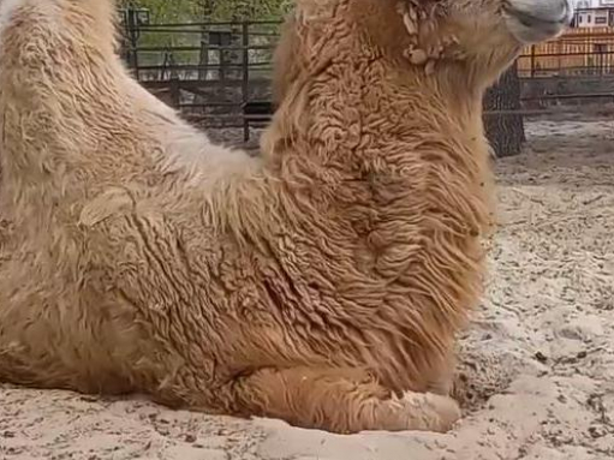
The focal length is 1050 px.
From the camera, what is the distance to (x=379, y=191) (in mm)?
3025

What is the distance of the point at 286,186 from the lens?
308 cm

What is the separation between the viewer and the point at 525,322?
4122 millimetres

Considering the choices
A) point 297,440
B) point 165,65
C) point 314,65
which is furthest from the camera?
point 165,65

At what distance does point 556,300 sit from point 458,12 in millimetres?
1778

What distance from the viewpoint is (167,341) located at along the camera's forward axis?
10.0ft

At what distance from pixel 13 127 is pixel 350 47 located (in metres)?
1.13

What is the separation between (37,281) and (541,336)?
1858mm

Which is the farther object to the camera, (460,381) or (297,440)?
(460,381)

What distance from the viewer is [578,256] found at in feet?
17.0

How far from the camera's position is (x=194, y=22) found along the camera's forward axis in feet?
36.0

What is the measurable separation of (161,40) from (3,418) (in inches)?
386

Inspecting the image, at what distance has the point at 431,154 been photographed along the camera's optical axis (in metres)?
3.06

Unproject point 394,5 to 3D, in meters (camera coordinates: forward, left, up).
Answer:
(3.11, -0.26, 0.66)

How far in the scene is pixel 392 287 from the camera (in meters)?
3.00

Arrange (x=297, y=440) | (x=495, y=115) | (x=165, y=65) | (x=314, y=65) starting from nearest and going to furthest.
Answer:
(x=297, y=440), (x=314, y=65), (x=495, y=115), (x=165, y=65)

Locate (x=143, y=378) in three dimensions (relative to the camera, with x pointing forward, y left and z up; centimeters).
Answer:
(314, 49, -45)

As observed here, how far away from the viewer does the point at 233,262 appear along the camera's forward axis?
3.06m

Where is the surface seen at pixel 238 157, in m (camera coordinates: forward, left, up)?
(3.31, 0.22, 0.23)

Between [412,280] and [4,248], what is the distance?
1388mm

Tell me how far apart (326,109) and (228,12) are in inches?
297

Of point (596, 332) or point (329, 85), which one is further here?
point (596, 332)
